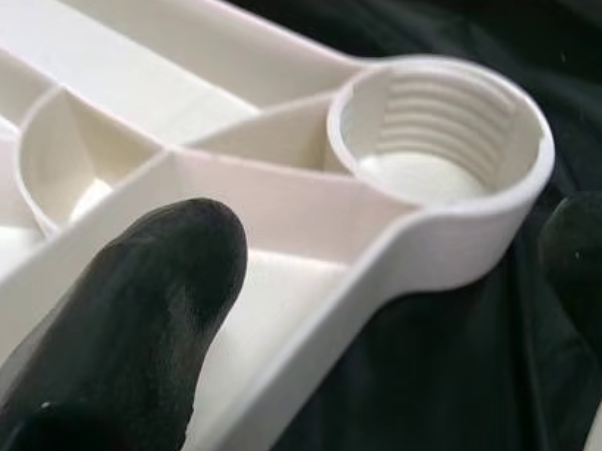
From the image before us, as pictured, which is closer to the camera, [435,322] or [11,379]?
[11,379]

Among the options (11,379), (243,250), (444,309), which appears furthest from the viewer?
(444,309)

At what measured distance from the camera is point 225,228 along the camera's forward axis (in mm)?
96

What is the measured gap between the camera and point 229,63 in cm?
18.7

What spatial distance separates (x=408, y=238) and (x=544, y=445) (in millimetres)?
51

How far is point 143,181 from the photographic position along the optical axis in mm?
140

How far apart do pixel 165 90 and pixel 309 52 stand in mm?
48

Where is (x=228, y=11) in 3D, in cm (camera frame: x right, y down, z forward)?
(-2.3, -6.7, 18.4)

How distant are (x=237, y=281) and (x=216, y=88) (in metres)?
0.106

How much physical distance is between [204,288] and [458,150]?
10.2 centimetres

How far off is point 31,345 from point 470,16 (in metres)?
0.192

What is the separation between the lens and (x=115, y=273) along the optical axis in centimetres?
7.1

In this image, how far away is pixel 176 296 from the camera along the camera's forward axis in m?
0.077

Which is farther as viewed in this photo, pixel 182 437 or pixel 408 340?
pixel 408 340

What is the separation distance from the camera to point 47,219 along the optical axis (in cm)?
14.1

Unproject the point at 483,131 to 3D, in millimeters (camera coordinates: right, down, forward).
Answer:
(50, -26, 160)

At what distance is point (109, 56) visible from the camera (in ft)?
0.653

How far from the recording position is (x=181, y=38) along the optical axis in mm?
195

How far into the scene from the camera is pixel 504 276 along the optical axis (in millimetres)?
147

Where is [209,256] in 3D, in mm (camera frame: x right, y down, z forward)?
(-13, 4, 89)

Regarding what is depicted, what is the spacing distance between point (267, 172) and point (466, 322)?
5.8 cm

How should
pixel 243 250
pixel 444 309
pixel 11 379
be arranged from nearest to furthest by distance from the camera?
pixel 11 379 < pixel 243 250 < pixel 444 309

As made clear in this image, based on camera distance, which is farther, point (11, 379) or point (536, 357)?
point (536, 357)
